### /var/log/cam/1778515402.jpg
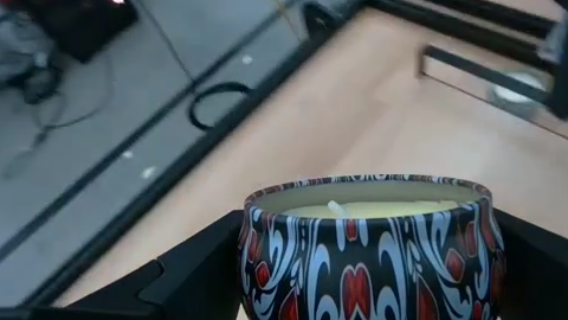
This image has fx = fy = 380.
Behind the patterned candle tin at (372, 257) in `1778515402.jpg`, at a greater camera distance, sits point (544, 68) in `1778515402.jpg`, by 399 mm.
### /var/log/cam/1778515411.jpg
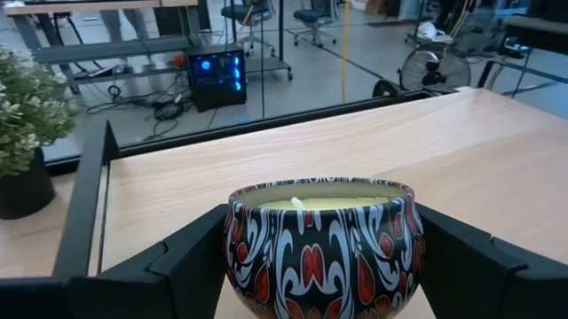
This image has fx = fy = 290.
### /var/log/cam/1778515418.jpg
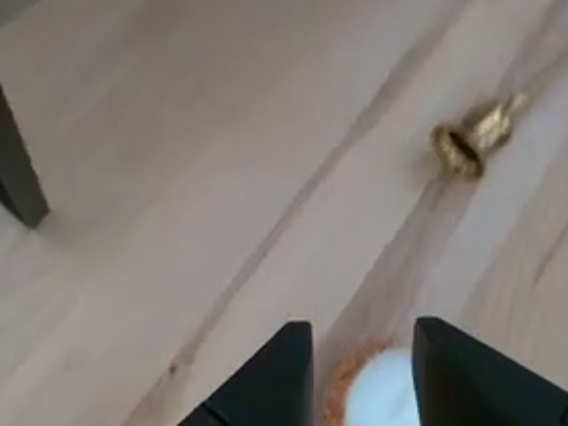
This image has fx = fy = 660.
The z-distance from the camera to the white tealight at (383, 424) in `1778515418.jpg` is 254 mm.
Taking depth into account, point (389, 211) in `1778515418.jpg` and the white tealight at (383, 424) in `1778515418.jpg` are 101 mm apart.
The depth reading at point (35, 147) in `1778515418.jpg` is 278 mm.
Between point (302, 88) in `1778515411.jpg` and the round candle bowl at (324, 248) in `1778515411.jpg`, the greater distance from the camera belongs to point (302, 88) in `1778515411.jpg`.
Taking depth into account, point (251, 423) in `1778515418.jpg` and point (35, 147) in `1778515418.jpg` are 236 mm apart.
